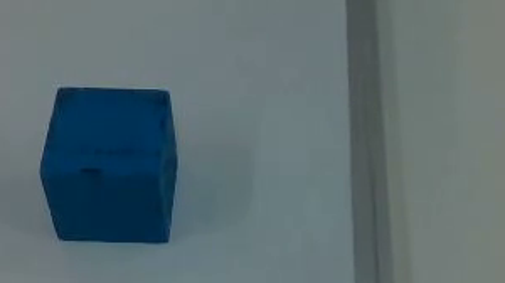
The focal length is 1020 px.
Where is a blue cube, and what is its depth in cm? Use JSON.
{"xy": [108, 165], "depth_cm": 41.9}
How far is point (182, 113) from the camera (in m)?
0.51
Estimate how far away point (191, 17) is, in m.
0.55
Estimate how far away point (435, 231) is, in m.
0.47
